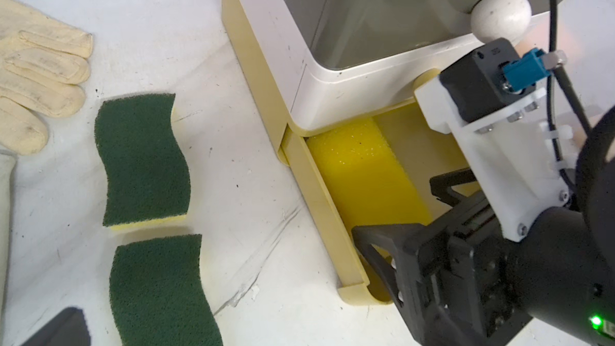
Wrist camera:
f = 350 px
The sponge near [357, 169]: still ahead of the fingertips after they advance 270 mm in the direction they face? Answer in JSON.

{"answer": false}

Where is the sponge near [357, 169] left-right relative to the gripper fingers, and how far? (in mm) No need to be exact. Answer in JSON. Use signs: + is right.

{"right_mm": 88}

